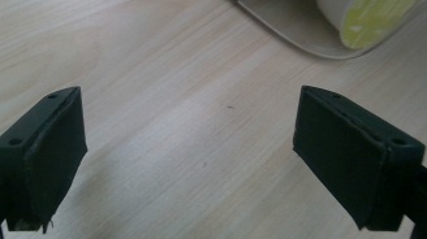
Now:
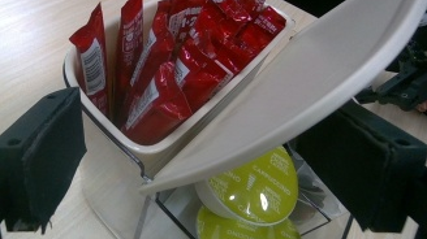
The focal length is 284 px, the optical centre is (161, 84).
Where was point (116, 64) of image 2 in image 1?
out of view
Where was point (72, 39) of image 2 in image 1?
out of view
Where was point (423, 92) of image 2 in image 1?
out of view
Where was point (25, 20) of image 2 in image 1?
out of view
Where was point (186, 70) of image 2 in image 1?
out of view
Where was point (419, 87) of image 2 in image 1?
out of view
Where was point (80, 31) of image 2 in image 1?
out of view
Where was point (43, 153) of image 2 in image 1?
on the gripper
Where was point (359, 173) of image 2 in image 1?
on the gripper
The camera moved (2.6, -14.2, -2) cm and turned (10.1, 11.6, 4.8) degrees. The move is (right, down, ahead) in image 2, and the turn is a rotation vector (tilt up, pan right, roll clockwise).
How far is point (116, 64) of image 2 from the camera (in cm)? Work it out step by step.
Same point in image 1: out of view, so can't triangulate
Depth ≈ 15.9 cm
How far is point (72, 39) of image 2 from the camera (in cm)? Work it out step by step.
Same point in image 1: out of view, so can't triangulate
Depth ≈ 11.4 cm
